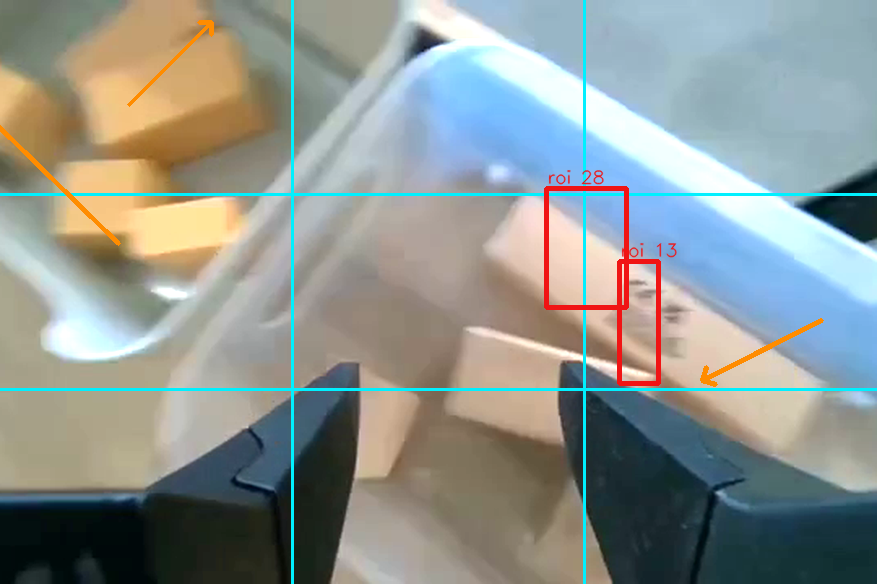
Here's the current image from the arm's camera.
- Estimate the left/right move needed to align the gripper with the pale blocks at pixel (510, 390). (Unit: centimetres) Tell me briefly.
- Close to 2.0 cm right.
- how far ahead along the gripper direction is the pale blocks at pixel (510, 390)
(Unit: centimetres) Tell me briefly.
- 5.0 cm forward.
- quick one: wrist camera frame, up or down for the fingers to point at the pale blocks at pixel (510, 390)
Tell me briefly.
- Go down to aim at the pale blocks at pixel (510, 390).
